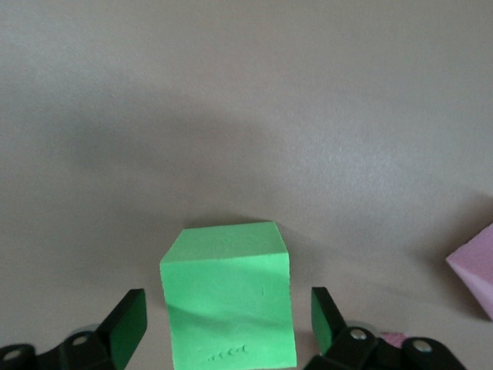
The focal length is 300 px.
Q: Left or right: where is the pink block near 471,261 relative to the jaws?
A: right
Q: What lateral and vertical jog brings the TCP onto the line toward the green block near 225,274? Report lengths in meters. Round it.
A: left 0.00 m, then up 0.02 m
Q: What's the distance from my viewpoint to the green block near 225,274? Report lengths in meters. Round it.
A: 0.14 m
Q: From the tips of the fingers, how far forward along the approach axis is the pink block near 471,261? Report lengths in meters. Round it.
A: 0.02 m
